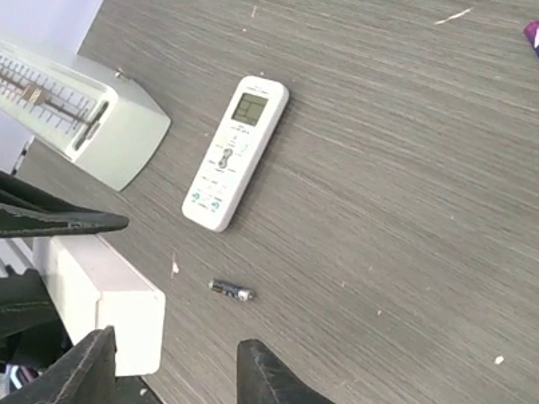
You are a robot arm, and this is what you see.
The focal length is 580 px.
What's your best estimate of how long the remote control is?
[A] 269 mm [B] 562 mm [C] 129 mm [D] 1173 mm
=> C
Which is at less depth: the remote control or the dark battery at <538, 36>?
[A] the dark battery [B] the remote control
=> A
